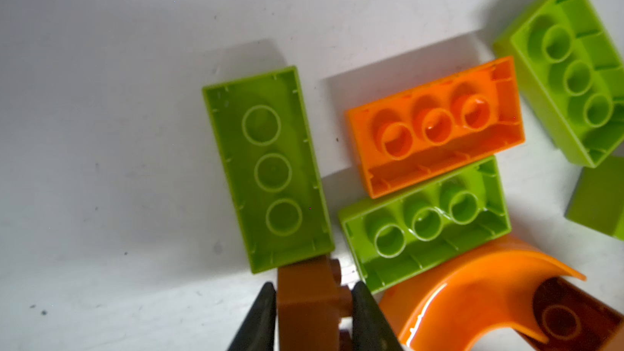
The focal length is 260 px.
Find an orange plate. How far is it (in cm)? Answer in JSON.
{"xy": [437, 127], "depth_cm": 10.0}
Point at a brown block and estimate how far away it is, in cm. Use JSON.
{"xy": [597, 346], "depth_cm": 9.6}
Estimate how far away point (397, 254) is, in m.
0.10
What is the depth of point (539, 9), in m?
0.09
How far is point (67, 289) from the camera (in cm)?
10.0
